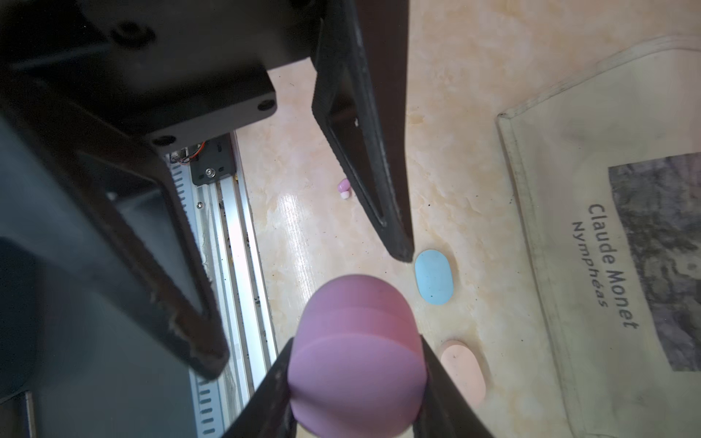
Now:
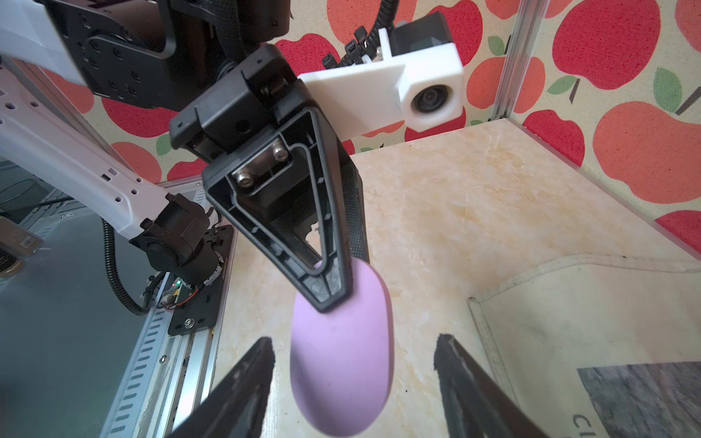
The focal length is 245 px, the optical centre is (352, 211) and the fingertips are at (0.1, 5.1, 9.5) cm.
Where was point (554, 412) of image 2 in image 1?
[570, 205]
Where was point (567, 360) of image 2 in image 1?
[600, 161]
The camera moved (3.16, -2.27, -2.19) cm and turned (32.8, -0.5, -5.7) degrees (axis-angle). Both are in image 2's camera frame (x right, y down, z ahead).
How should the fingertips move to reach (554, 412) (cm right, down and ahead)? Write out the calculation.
Match in image 1: (570, 205)
Lens distortion: small
Without the rotation = (570, 205) rotated by (-32.8, 0.5, 5.7) degrees = (611, 391)
Shift in x = 611 - 554 = 57 px
Pixels from centre = 611 - 352 = 259 px
Depth = (focal length * move right - pixels from centre * move ahead) / shift = (245 * 3.16 - 259 * (-2.19)) / 57 = (774.2 - (-567.21)) / 57 = 1341.41 / 57 = 23.5 cm
Right of the camera ≈ 19.4 cm
Down from the camera ≈ 18.1 cm
Offset = (right, down, depth) - fingertips = (19.4, 18.1, 23.5) - (0.1, 5.1, 9.5) = (19.3, 13.0, 14.0) cm
Would the fingertips close on that exact spot? no
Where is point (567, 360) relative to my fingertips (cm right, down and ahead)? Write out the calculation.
Match in image 1: (600, 161)
Lens distortion: small
Without the rotation = (600, 161) rotated by (-32.8, 0.5, 5.7) degrees = (622, 335)
Shift in x = 622 - 567 = 55 px
Pixels from centre = 622 - 352 = 270 px
Depth = (focal length * move right - pixels from centre * move ahead) / shift = (245 * 3.16 - 270 * (-2.19)) / 55 = (774.2 - (-591.3)) / 55 = 1365.5 / 55 = 24.8 cm
Right of the camera ≈ 21.8 cm
Down from the camera ≈ 14.2 cm
Offset = (right, down, depth) - fingertips = (21.8, 14.2, 24.8) - (0.1, 5.1, 9.5) = (21.7, 9.1, 15.3) cm
Would the fingertips close on that exact spot? no
